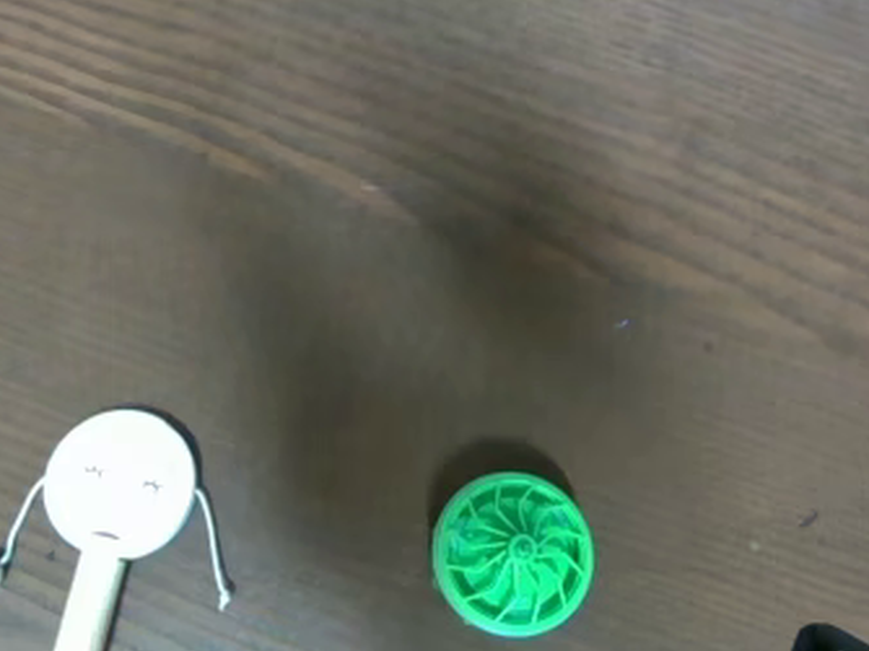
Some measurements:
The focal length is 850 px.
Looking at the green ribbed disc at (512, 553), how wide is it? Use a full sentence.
From the image, the width of the green ribbed disc at (512, 553) is estimated at 5.0 centimeters.
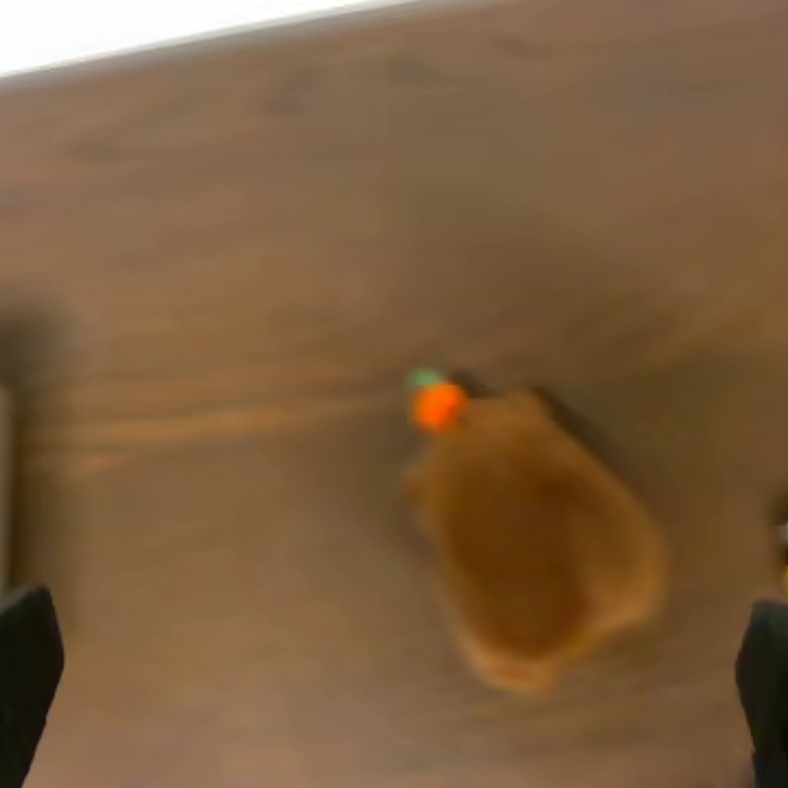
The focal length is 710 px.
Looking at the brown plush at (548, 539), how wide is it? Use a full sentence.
From the image, the width of the brown plush at (548, 539) is estimated at 7.8 centimeters.
